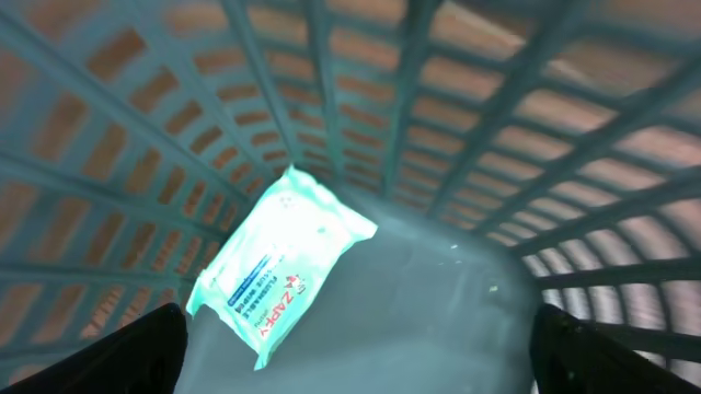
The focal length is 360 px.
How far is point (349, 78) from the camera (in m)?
0.145
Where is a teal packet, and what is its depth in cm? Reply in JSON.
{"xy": [259, 284], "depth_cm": 23.8}
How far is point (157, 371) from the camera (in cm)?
8.3
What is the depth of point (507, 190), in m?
0.175
